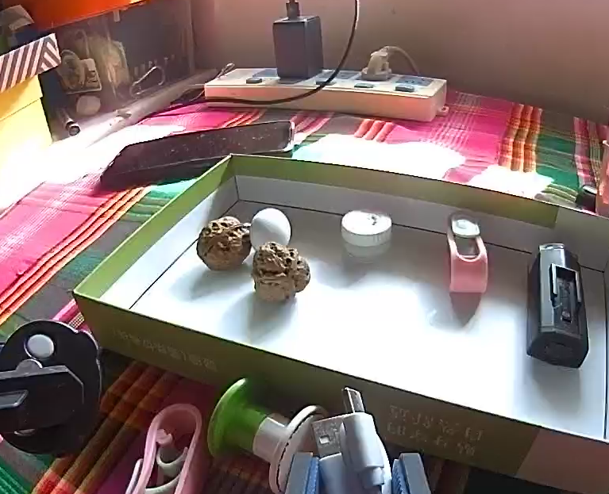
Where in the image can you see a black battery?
[556, 305]

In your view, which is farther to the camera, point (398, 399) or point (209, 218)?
point (209, 218)

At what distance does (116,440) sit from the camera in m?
0.183

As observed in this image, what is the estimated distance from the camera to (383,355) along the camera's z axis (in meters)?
0.207

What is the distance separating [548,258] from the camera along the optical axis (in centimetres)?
22.0

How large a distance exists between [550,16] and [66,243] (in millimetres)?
534

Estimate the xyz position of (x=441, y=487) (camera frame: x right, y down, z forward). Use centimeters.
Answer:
(4.8, 8.4, 15.3)

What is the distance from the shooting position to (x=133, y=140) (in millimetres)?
472

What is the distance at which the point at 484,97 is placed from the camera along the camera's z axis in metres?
0.508

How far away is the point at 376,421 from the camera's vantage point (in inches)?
6.41

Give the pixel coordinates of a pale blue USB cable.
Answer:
[358, 488]

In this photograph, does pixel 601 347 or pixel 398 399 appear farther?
pixel 601 347

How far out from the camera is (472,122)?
441mm

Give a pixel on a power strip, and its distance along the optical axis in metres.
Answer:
(330,91), 0.467 metres

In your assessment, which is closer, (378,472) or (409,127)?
(378,472)

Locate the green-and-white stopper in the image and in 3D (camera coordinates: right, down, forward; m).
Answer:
(259,432), at (-0.016, 0.061, 0.155)

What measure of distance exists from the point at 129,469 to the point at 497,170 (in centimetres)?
31.7

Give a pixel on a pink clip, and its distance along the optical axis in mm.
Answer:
[167,468], 157 mm

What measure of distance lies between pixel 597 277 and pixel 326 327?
0.502 ft

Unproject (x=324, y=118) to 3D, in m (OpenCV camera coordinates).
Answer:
(0.017, -0.125, 0.462)

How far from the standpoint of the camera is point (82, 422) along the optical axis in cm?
14.3
